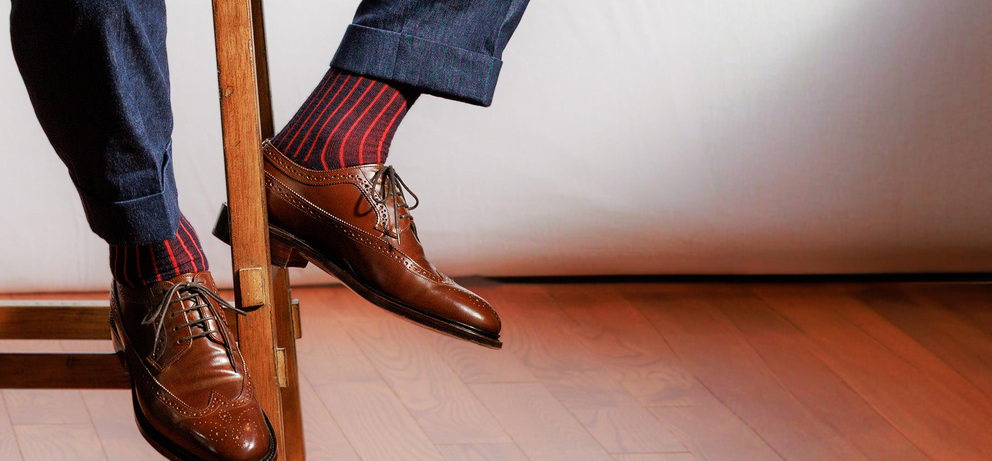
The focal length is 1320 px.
Q: Compute the real length of the brown leather wingtip shoe @ (365, 244). Answer in m. Digits only.
A: 0.28
Q: Can you estimate how wide the brown leather wingtip shoe @ (365, 244) actually is? Answer in m. Digits only.
A: 0.11
Q: Verify: width of the navy and red striped sock @ (345, 122) > 0.04 meters? (Y/N)
A: Y
Q: Roughly how long would you say the shoe sole @ (362, 287) is? Answer in m. Digits only.
A: 0.29
